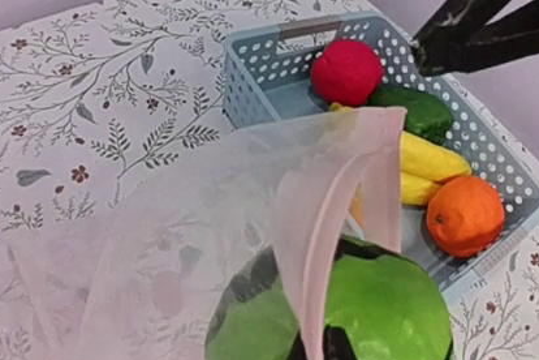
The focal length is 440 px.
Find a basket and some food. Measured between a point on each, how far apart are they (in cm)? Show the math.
Basket: at (270, 59), depth ~ 44.6 cm
Food: at (464, 215), depth ~ 37.2 cm
Gap across the image ~ 23.0 cm
Depth gap = 44.6 - 37.2 = 7.4 cm
Distance = sqrt(gap across the image**2 + depth gap**2) = sqrt(23.0**2 + 7.4**2) = 24.2 cm
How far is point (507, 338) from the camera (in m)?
0.369
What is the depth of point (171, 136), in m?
0.409
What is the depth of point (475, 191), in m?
0.381
